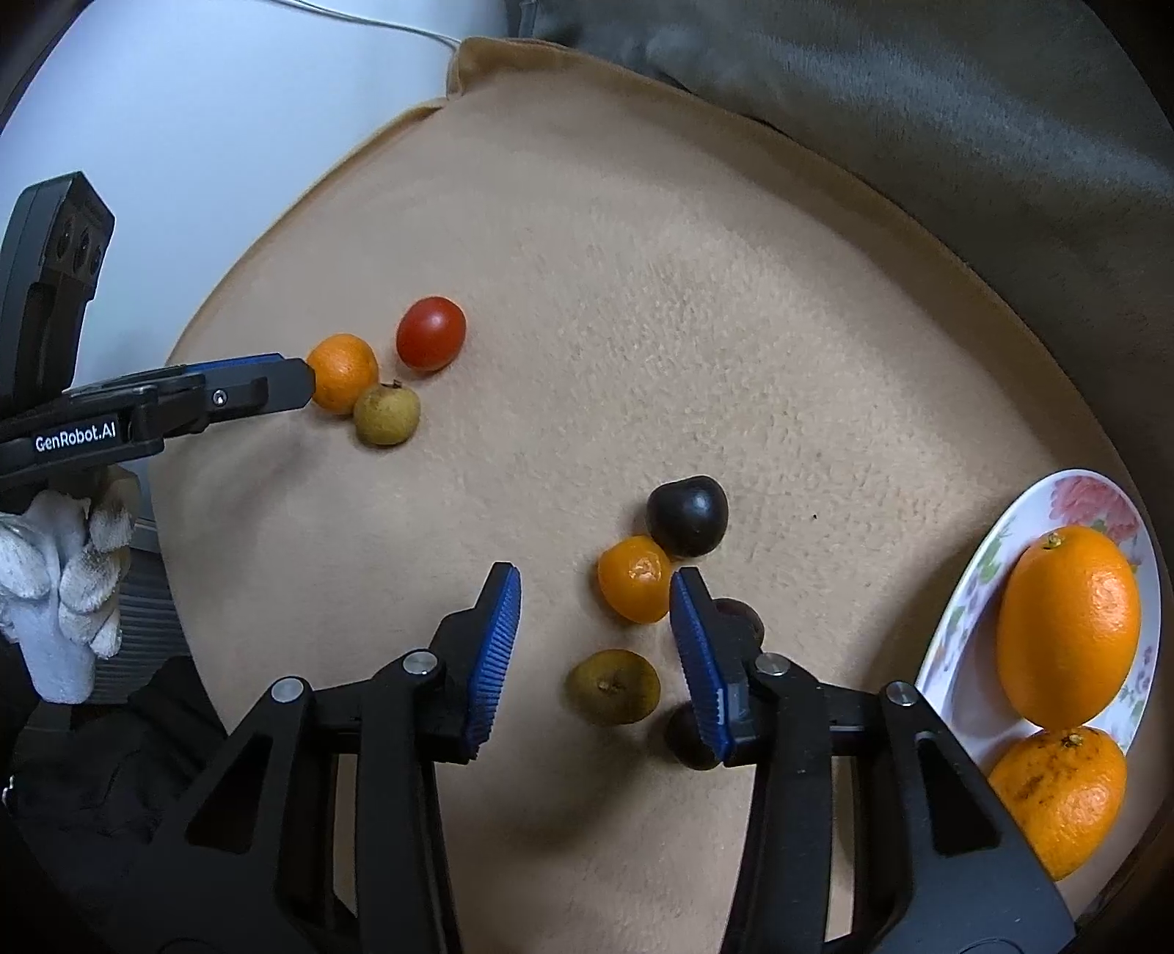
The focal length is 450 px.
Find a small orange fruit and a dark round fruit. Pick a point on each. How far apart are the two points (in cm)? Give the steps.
Small orange fruit: pixel (632, 579), depth ≈ 13.6 cm
Dark round fruit: pixel (686, 515), depth ≈ 13.6 cm
Offset across the image ≈ 2.6 cm
Depth offset = 13.6 - 13.6 = 0.0 cm
Total distance = √(offset across the image² + depth offset²) = √(2.6² + 0.0²) = 2.6 cm
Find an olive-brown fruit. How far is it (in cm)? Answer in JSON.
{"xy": [611, 685], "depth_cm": 12.7}
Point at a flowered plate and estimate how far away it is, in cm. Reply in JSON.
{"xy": [963, 625], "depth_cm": 10.4}
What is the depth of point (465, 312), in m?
0.195
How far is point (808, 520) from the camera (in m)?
0.145
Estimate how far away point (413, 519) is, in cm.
17.3
